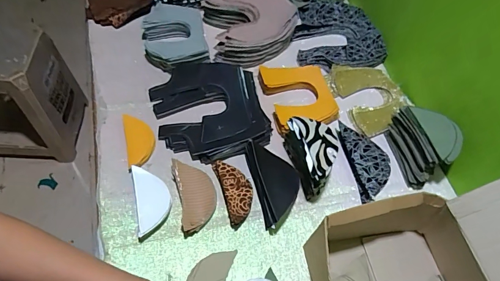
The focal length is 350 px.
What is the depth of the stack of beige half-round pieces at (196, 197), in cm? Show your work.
Endpoints: (175, 158), (188, 236)
True size ≈ 12.6 cm
Size in the image = √((188 - 175)² + (236 - 158)²) = 79 px
Depth = focal length × true size / size in the image = 350 × 12.6 / 79 = 55.8 cm
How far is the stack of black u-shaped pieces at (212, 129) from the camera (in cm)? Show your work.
Endpoints: (154, 114), (266, 114)
True size ≈ 20.3 cm
Size in the image = 266 - 154 = 112 px
Depth = focal length × true size / size in the image = 350 × 20.3 / 112 = 63.4 cm
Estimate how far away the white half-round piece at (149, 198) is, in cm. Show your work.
Endpoints: (134, 165), (141, 239)
True size ≈ 11.5 cm
Size in the image = √((141 - 134)² + (239 - 165)²) = 74 px
Depth = focal length × true size / size in the image = 350 × 11.5 / 74 = 54.4 cm
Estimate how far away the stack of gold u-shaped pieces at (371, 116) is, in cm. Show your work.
Endpoints: (333, 66), (388, 126)
True size ≈ 16.4 cm
Size in the image = √((388 - 333)² + (126 - 66)²) = 81 px
Depth = focal length × true size / size in the image = 350 × 16.4 / 81 = 70.9 cm
